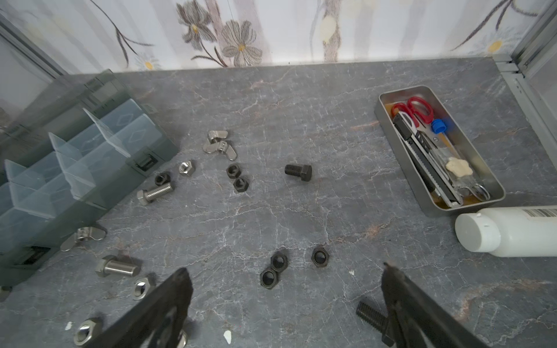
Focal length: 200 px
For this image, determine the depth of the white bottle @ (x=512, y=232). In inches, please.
approx. 8.0 in
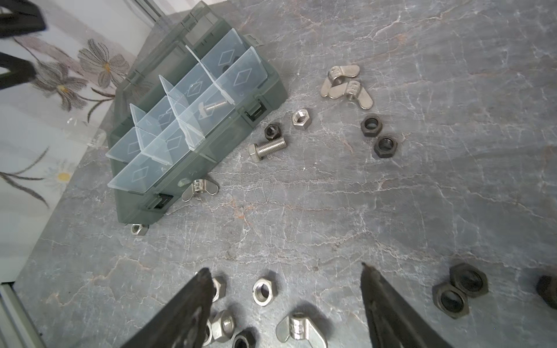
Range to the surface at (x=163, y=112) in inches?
approx. 13.0 in
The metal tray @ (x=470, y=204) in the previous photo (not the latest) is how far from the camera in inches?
approx. 9.3 in
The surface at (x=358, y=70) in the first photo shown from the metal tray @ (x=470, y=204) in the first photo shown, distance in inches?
approx. 12.1 in
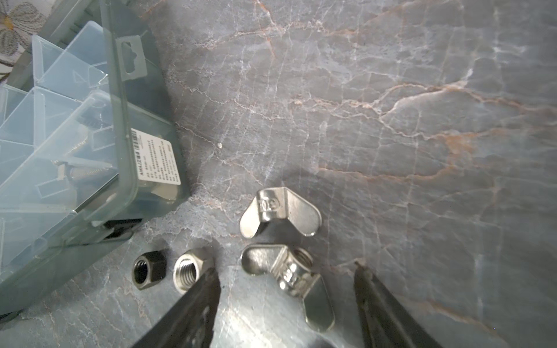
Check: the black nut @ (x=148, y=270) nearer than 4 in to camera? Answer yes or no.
no
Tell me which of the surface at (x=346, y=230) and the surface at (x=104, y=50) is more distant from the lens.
the surface at (x=104, y=50)
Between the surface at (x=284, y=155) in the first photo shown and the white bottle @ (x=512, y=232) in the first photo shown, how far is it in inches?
approx. 11.3 in
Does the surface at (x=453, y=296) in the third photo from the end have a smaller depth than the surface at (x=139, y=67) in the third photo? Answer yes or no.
no
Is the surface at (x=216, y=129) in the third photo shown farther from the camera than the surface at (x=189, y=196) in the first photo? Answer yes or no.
no
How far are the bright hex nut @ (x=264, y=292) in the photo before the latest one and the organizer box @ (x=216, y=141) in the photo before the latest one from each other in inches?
approx. 7.3 in
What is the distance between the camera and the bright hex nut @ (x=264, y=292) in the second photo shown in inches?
approx. 8.7 in
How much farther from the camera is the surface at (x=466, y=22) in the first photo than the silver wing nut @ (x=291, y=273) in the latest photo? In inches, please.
11.3 in
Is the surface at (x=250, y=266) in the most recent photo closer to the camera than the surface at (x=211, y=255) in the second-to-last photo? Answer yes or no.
yes
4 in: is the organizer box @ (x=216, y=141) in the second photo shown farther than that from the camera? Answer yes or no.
yes
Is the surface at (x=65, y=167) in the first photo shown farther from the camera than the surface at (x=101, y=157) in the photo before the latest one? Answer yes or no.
no
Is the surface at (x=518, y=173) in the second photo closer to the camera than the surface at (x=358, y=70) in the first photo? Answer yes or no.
yes
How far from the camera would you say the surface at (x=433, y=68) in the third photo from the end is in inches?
approx. 15.5 in
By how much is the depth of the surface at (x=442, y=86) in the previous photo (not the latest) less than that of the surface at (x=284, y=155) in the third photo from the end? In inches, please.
4.8 in
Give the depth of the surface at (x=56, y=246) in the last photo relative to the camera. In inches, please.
approx. 4.7 in
